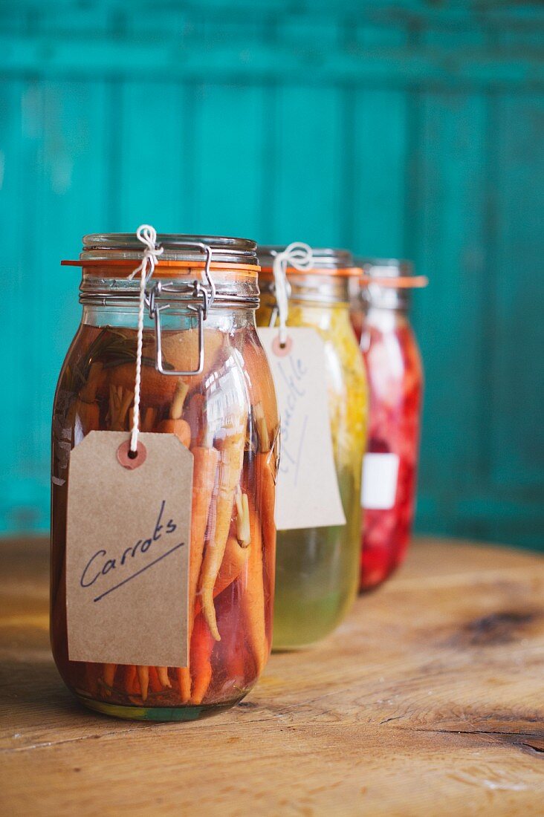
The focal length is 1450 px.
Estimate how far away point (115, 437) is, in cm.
65.5
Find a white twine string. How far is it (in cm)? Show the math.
Location: (145, 276)
Edge pixels: (133, 452), (148, 223)
Span in the image = sqrt((148 - 133)**2 + (452 - 223)**2) = 229 px
True span ~ 10.4 cm
Depth = focal length * true span / span in the image = 1450 * 10.4 / 229 = 65.9 cm
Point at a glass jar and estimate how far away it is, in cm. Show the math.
Location: (214, 443)
Edge pixels: (169, 237), (192, 717)
Span in the image = sqrt((192 - 169)**2 + (717 - 237)**2) = 481 px
True span ~ 22.3 cm
Depth = focal length * true span / span in the image = 1450 * 22.3 / 481 = 67.2 cm
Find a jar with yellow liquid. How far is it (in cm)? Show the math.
Location: (345, 381)
Edge pixels: (319, 639), (322, 250)
Span in the image = sqrt((322 - 319)**2 + (639 - 250)**2) = 389 px
True span ~ 21.8 cm
Depth = focal length * true span / span in the image = 1450 * 21.8 / 389 = 81.3 cm
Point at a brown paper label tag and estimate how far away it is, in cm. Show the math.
Location: (128, 552)
Edge pixels: (127, 434), (127, 663)
Span in the image = 663 - 434 = 229 px
True span ~ 10.4 cm
Depth = focal length * true span / span in the image = 1450 * 10.4 / 229 = 65.9 cm
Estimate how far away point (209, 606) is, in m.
0.670
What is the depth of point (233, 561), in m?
0.675
